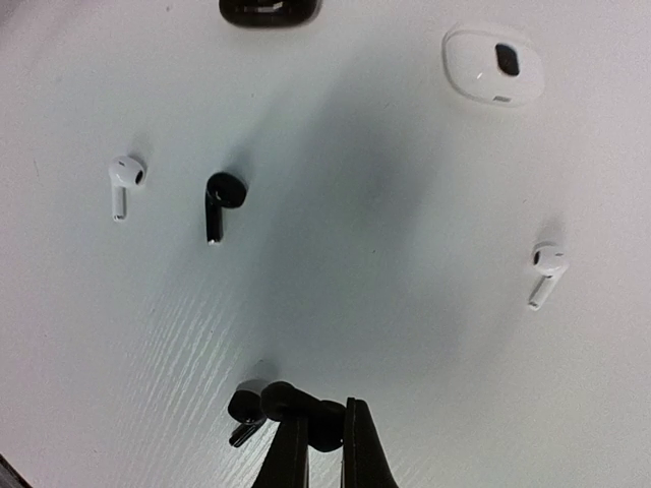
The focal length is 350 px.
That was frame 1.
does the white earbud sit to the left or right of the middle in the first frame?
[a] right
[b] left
a

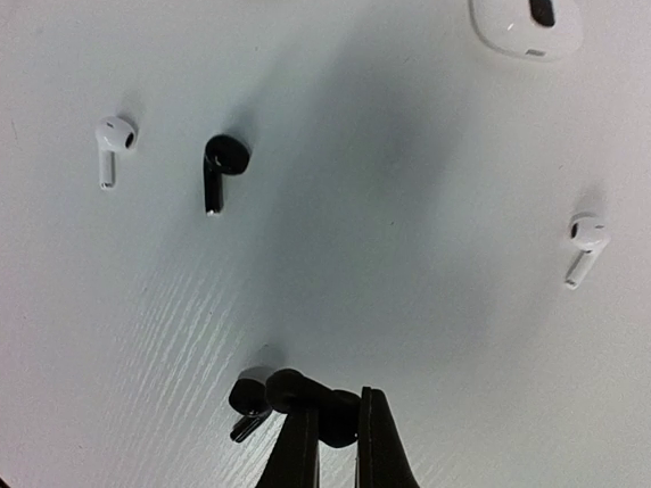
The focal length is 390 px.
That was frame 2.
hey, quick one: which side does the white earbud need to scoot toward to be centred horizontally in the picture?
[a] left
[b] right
a

